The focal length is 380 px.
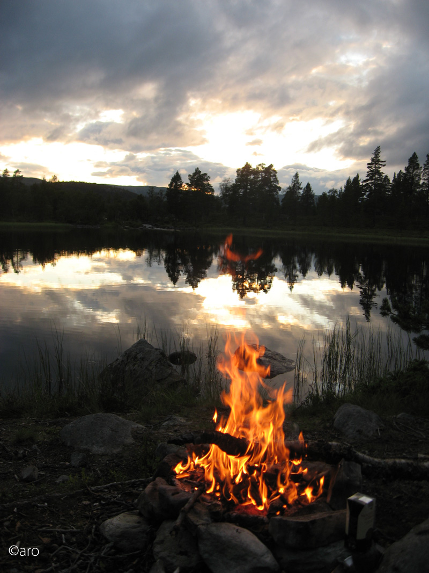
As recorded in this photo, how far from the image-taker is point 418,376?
23.4 feet

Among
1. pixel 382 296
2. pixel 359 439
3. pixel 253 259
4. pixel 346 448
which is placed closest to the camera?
pixel 346 448

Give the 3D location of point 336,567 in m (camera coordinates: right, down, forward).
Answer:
(1.00, 2.30, 3.16)

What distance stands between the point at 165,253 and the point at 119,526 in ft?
136

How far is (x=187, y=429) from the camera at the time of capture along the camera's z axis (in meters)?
6.04

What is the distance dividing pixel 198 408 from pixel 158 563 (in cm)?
395

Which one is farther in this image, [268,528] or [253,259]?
[253,259]

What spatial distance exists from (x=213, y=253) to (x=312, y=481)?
4272cm

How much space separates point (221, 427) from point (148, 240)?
65.7m

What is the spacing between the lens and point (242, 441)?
4320 mm

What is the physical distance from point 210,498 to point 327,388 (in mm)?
5930

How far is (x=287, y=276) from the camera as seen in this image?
29.4 meters

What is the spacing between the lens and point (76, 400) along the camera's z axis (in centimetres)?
724

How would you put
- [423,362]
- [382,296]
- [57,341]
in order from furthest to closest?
[382,296], [57,341], [423,362]

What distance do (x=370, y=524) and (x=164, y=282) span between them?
875 inches

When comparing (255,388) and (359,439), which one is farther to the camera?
(255,388)

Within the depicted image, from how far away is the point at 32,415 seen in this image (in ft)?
21.9

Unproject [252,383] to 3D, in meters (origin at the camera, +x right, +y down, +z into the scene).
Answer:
(0.92, 2.35, 9.36)

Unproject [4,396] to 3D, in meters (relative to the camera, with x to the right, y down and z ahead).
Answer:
(-4.32, 2.25, 7.92)

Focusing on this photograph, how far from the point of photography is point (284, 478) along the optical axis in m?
4.10

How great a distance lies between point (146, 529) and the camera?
145 inches

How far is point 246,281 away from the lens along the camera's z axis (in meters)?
27.1
